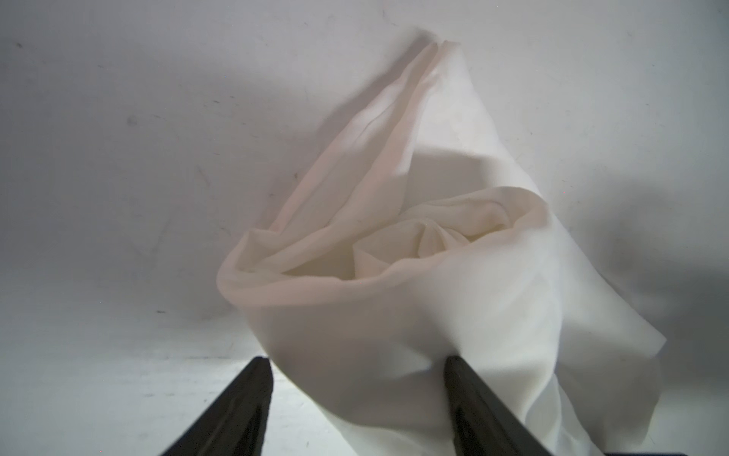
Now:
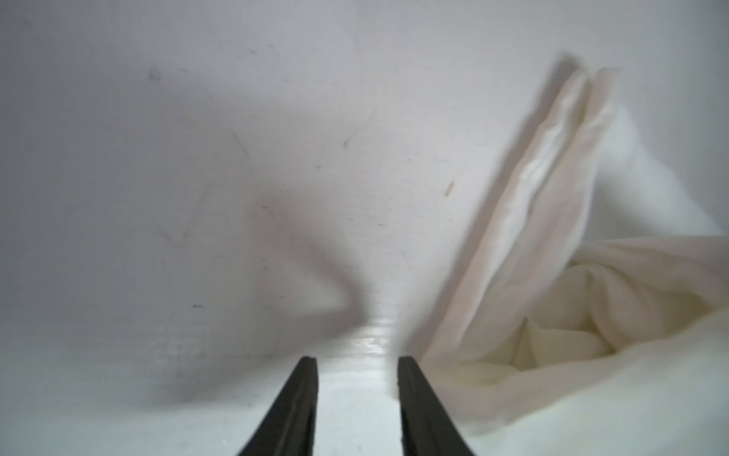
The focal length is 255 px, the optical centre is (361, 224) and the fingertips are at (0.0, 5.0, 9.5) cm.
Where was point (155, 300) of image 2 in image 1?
[124, 306]
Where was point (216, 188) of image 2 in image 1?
[181, 212]
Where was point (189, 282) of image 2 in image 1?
[154, 292]
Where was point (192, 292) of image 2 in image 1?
[156, 300]
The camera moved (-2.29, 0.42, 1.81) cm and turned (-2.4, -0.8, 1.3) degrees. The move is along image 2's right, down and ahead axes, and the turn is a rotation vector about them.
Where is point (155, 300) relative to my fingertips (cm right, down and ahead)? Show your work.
Match in image 1: (124, 306)
Lens distortion: small
Corrected for the turn = (124, 306) rotated by (2.4, 0.8, -1.3) degrees = (135, 299)
Parallax in x = 135 - 155 = -20 px
Pixels from centre = 135 - 361 = -226 px
Depth = (focal length * move right - pixels from centre * move ahead) / parallax = (255 * (-2.29) - (-226) * 1.81) / (-20) = (-583.95 - (-409.06)) / (-20) = -174.89 / (-20) = 8.7 cm
Right of the camera: about -7.1 cm
Down from the camera: about 2.4 cm
From the fingertips = (right, down, depth) - fingertips = (-7.1, 2.4, 8.7) - (0.0, 5.0, 9.5) = (-7.1, -2.6, -0.8) cm
Between the fingers? no
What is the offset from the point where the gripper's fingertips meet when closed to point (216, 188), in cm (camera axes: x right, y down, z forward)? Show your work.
Match in image 1: (181, 212)
Lens distortion: small
Corrected for the turn = (181, 212) rotated by (2.4, 0.8, -1.3) degrees = (185, 205)
Parallax in x = 185 - 216 = -31 px
Pixels from centre = 185 - 361 = -176 px
Depth = (focal length * move right - pixels from centre * move ahead) / parallax = (255 * (-2.29) - (-176) * 1.81) / (-31) = (-583.95 - (-318.56)) / (-31) = -265.39 / (-31) = 8.6 cm
Right of the camera = (x - centre x) * depth / focal length = (216 - 361) * 8.6 / 255 = -4.9 cm
Down from the camera = (y - centre y) * depth / focal length = (188 - 224) * 8.6 / 255 = -1.2 cm
From the fingertips = (right, down, depth) - fingertips = (-4.9, -1.2, 8.6) - (0.0, 5.0, 9.5) = (-4.9, -6.2, -0.9) cm
Between the fingers? no
